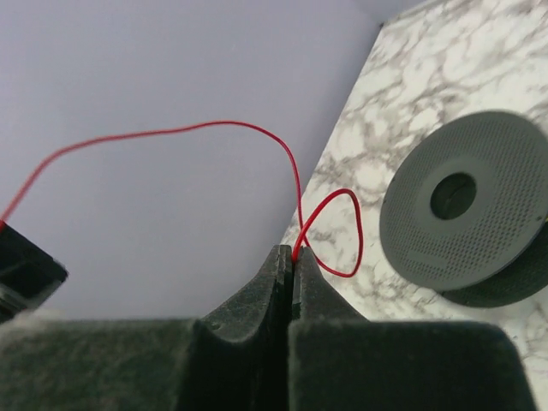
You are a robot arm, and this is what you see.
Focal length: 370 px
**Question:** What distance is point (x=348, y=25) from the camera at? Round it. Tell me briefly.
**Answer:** 83 cm.

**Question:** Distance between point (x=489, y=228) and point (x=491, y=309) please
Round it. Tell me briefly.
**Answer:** Estimated: 9 cm.

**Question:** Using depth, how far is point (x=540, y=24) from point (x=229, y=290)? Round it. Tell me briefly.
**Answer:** They're about 71 cm apart.

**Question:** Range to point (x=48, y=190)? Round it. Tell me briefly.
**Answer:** Point (x=48, y=190) sits about 67 cm away.

